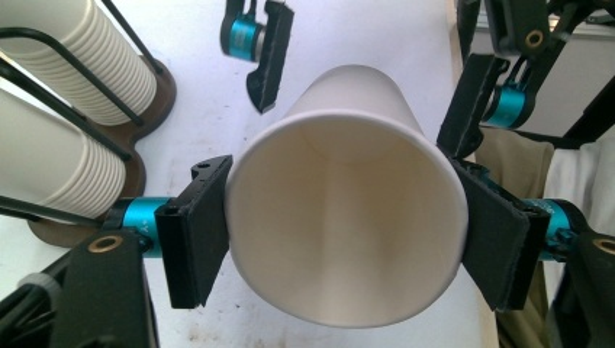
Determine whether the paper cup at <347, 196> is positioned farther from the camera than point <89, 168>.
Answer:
nope
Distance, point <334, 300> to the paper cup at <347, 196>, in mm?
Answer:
Estimated: 54mm.
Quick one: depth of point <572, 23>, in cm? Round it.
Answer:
It's roughly 10cm from the lens.
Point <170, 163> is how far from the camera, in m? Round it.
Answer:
Maybe 0.30m.
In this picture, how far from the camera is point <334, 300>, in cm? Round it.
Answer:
10cm.
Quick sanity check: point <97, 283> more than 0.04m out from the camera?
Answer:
yep
